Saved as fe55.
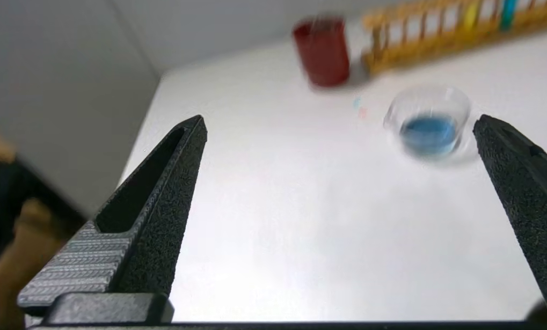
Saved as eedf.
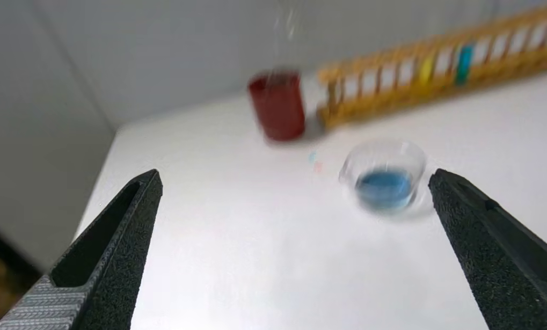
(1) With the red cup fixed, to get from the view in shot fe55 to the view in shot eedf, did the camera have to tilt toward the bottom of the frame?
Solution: no
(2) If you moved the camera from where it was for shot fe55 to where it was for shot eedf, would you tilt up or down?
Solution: up
